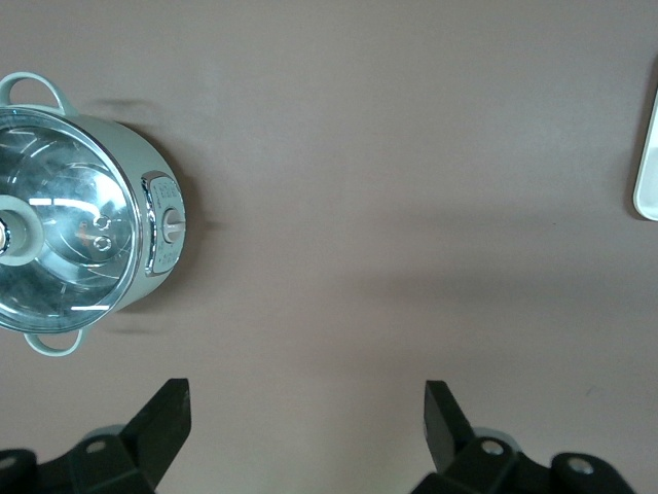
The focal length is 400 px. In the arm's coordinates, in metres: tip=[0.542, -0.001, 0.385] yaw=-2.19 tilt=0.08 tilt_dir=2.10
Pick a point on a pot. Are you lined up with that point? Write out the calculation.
Pot: at (93, 210)
Where the gripper would land: (333, 251)
Error right in the image ~ -0.291 m
Error up in the image ~ 0.067 m
Image right, in the arm's axes = (cos(yaw), sin(yaw)) = (cos(-2.19), sin(-2.19)) = (-0.580, -0.814)
Image up, in the arm's axes = (-sin(yaw), cos(yaw)) = (0.814, -0.580)
Move = error right * image right + error up * image up = -0.291 * (-0.580, -0.814) + 0.067 * (0.814, -0.580) = (0.223, 0.198) m
New position = tip + move = (0.542, -0.001) + (0.223, 0.198) = (0.765, 0.197) m
Length of the move = sqrt(0.223**2 + 0.198**2) = 0.298 m
Lined up (within 0.02 m)? 0.298 >= 0.02, so no
